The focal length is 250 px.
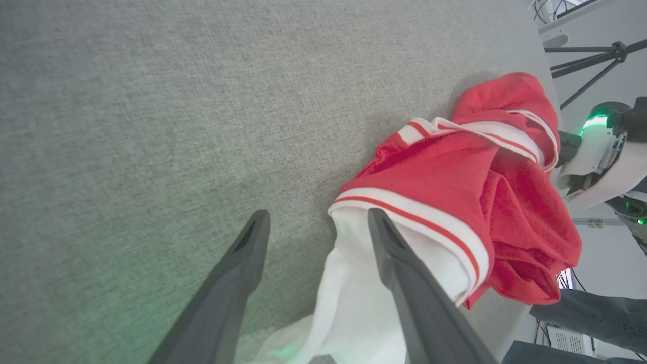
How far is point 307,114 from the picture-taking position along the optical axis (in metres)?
0.165

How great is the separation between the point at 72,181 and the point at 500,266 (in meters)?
0.271

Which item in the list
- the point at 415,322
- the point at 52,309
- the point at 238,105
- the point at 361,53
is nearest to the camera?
the point at 415,322

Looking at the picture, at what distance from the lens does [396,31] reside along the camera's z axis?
216 mm

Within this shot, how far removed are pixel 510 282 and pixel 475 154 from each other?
10.8 centimetres

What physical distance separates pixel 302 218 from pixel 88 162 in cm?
10.6

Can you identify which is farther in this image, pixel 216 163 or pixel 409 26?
pixel 409 26

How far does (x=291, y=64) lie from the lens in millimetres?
161

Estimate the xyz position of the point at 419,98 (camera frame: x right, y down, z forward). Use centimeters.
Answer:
(8.8, -6.8, 22.5)

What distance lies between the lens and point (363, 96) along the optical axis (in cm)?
19.2

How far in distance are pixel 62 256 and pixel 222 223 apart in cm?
6.4

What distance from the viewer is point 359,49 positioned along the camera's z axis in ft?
0.630

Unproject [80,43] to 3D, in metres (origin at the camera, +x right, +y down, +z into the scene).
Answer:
(-0.107, -0.058, 0.105)

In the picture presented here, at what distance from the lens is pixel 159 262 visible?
114 millimetres

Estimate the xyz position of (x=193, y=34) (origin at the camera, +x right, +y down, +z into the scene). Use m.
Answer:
(-0.068, -0.074, 0.131)

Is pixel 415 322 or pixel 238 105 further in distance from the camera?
pixel 238 105

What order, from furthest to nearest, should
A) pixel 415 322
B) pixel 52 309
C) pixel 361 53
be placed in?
1. pixel 361 53
2. pixel 52 309
3. pixel 415 322

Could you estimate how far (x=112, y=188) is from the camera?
0.109 m

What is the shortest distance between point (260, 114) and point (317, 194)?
0.060 metres

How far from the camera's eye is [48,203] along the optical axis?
9.7 cm

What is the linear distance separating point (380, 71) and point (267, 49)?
3.76 inches

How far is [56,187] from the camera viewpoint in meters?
0.099

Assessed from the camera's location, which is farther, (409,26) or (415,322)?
(409,26)
